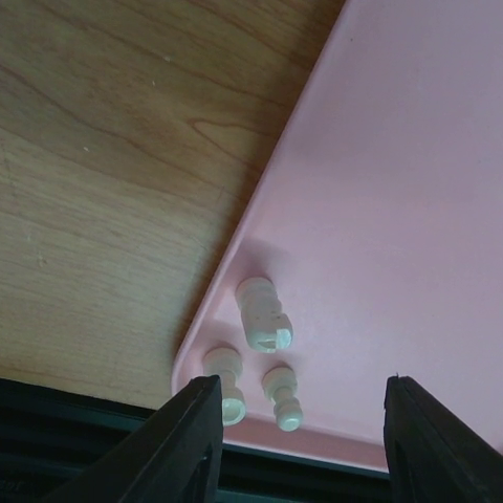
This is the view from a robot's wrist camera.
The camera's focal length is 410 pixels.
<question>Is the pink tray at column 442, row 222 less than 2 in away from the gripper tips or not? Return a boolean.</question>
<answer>false</answer>
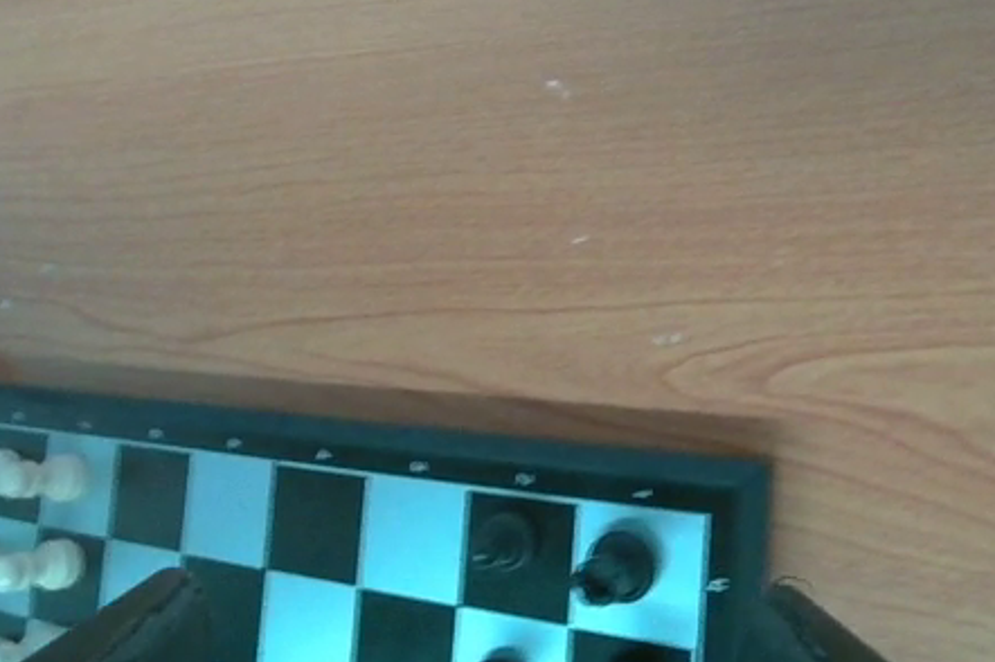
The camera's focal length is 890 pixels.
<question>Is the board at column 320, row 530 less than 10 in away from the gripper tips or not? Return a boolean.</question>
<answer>true</answer>
